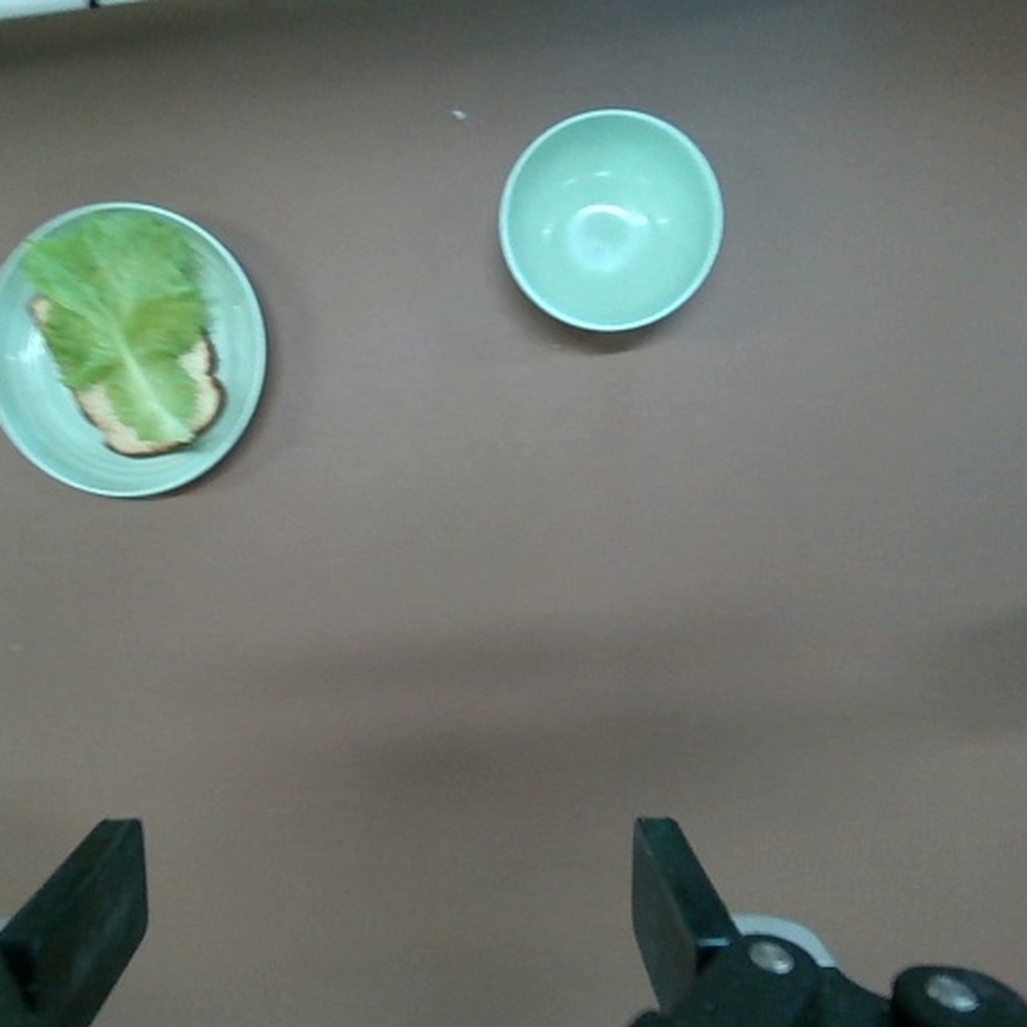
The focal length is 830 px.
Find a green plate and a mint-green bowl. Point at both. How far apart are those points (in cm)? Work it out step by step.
Green plate: pixel (35, 407), depth ≈ 58.4 cm
Mint-green bowl: pixel (610, 212), depth ≈ 54.3 cm
Difference across the image ≈ 41.7 cm
Depth difference = 58.4 - 54.3 = 4.1 cm
Distance = √(difference across the image² + depth difference²) = √(41.7² + 4.1²) = 41.9 cm
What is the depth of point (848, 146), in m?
0.55
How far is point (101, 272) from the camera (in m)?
0.56
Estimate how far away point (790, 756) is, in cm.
57.3
